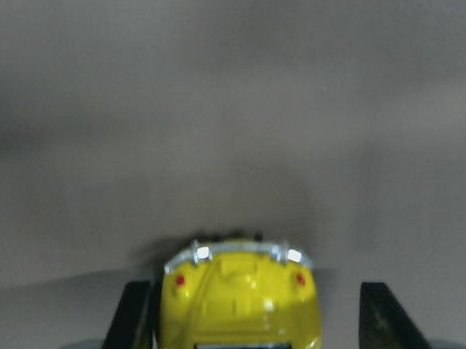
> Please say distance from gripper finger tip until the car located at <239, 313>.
Roughly 1.7 cm
